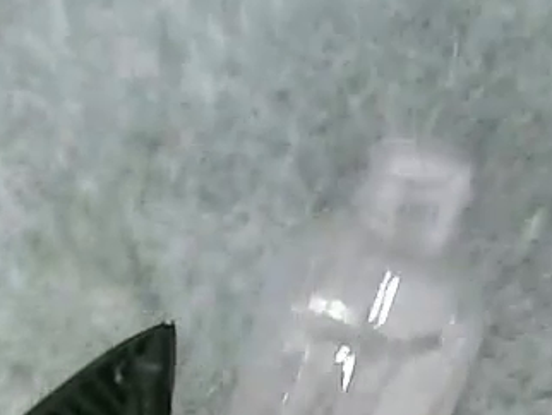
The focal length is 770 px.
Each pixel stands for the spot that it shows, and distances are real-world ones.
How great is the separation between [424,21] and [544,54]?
0.025 m

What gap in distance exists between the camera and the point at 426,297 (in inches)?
6.75

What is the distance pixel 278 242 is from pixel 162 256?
2.6 centimetres

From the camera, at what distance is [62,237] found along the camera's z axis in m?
0.166

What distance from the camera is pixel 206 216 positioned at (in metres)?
0.164

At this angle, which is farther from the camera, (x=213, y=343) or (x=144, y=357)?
(x=213, y=343)

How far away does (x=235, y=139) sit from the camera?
15.9 centimetres

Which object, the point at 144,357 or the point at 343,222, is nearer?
the point at 144,357

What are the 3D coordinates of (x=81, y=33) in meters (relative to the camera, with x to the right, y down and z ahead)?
(-0.038, -0.034, 0.152)

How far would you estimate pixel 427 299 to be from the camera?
0.563 feet

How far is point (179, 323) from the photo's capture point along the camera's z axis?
6.81 inches

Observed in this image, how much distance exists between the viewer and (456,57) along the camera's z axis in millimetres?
154

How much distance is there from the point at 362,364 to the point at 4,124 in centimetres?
9.4

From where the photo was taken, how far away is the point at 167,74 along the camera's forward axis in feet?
0.506

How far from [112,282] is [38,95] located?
0.043 metres

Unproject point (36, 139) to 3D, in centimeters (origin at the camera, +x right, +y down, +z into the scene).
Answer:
(-4.9, -1.4, 15.9)

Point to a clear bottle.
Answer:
[360,383]
